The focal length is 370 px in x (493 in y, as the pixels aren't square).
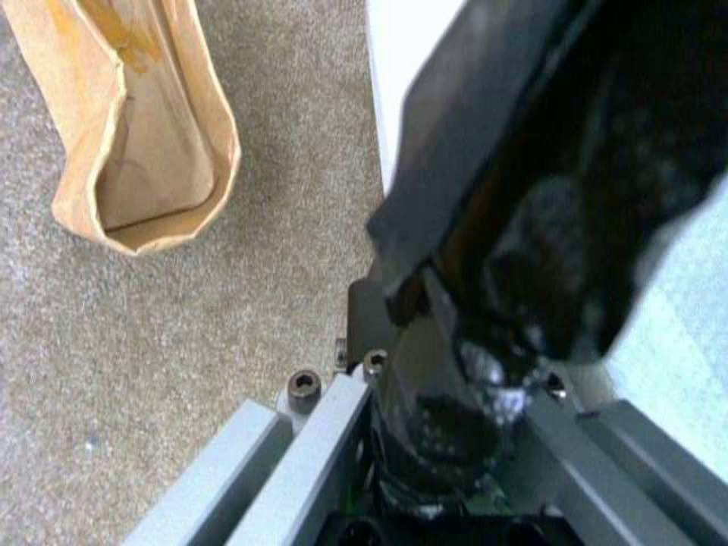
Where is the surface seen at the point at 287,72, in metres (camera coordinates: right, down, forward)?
(-0.057, -0.109, 0.271)

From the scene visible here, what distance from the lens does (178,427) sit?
0.242 m

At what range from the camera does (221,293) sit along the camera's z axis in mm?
253

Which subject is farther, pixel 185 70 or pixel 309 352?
pixel 309 352

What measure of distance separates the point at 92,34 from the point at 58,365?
146mm

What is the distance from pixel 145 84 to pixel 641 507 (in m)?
0.277

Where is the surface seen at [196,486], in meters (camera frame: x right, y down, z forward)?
(-0.030, 0.028, 0.065)

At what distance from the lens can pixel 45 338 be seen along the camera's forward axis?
0.220 metres

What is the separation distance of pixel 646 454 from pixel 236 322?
0.764ft

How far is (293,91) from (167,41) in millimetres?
83

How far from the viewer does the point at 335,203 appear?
27.9 centimetres

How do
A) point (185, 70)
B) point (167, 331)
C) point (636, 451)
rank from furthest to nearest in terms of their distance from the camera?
1. point (167, 331)
2. point (185, 70)
3. point (636, 451)

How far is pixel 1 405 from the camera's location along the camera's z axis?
21.3 cm

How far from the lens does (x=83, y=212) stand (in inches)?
6.81

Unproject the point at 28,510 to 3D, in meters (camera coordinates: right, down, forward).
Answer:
(-0.198, 0.106, 0.216)

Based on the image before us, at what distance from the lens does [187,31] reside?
192 millimetres

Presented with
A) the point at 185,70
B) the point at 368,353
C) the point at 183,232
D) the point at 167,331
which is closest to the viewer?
the point at 368,353

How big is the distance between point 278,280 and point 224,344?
4.9 centimetres

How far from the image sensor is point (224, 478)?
66 mm

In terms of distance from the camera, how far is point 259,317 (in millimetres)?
260

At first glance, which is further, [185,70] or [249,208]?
[249,208]

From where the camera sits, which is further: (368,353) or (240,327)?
(240,327)

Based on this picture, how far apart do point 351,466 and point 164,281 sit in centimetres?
21.0
